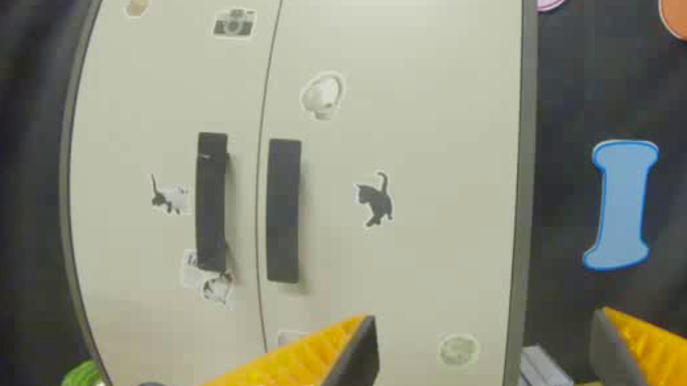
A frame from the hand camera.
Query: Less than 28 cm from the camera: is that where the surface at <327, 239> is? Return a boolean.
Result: false
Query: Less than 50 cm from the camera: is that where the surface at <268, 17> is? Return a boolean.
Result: true
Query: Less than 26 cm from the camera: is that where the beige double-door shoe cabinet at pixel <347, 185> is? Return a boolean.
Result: false
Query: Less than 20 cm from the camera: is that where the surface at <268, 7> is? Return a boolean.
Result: false
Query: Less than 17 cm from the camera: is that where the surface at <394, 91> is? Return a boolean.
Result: false
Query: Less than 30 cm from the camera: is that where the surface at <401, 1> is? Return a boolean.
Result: false
